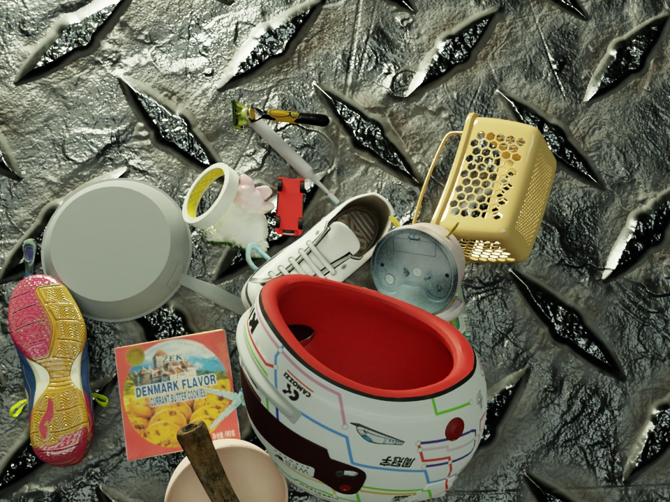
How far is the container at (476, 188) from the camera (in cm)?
89.0
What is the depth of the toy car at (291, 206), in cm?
89.6
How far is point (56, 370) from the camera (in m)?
0.757
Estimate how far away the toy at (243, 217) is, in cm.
88.0
